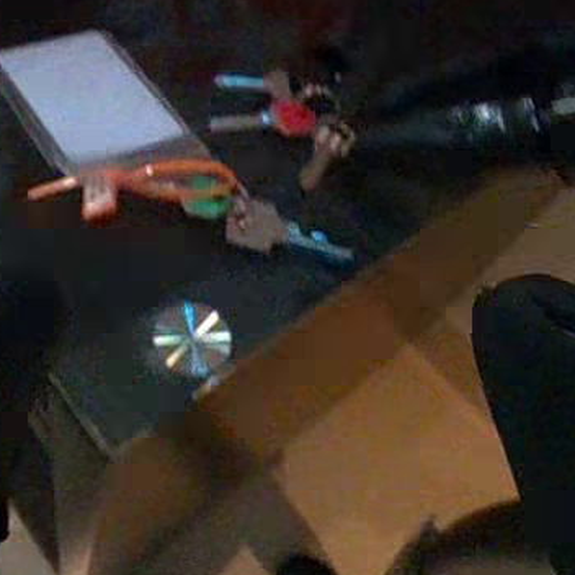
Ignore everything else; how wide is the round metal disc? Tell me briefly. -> 3.1 centimeters
